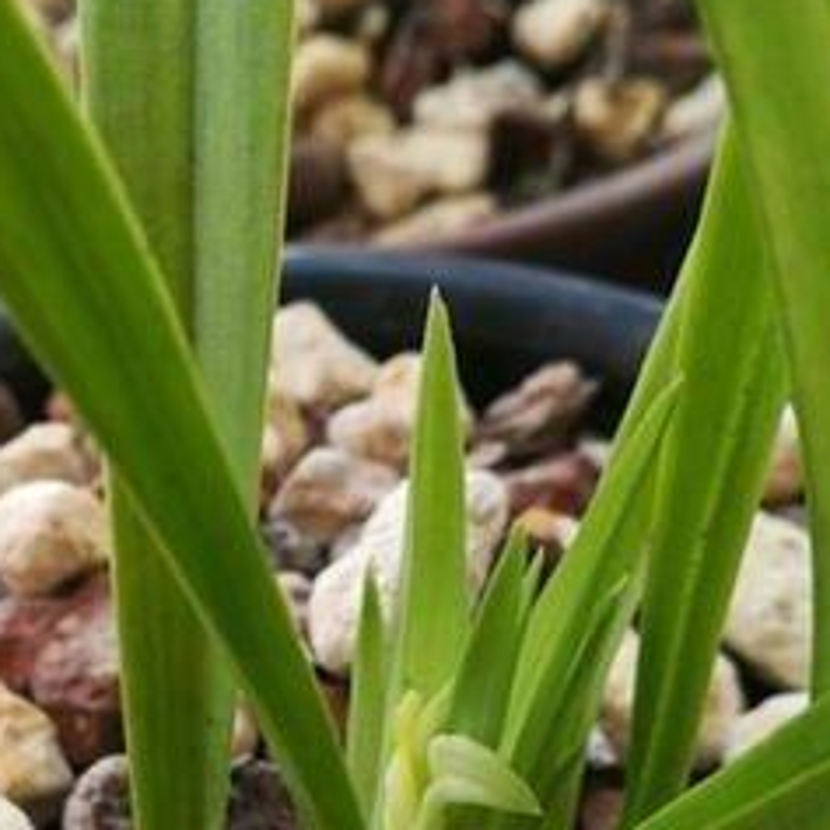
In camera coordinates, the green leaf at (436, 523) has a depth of 0.232 m.
